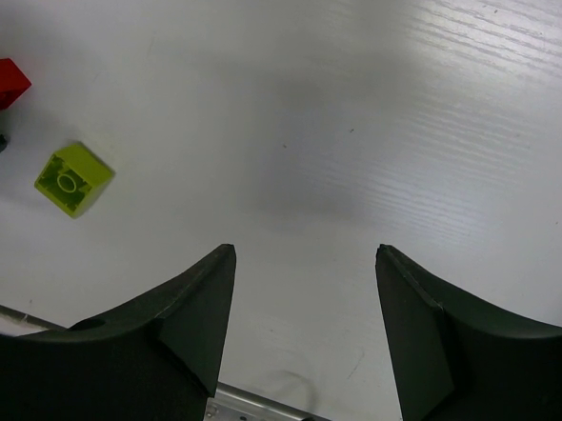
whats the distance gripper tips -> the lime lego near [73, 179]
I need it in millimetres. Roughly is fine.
178
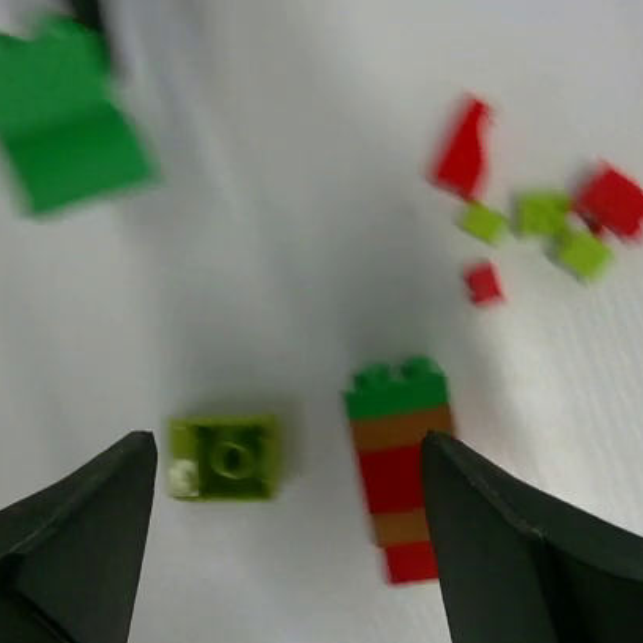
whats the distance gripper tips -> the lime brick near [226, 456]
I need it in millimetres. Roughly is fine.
95
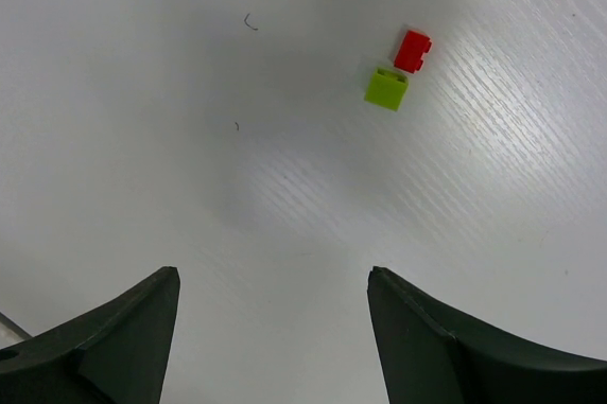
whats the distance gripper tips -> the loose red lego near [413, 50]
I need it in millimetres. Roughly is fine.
115
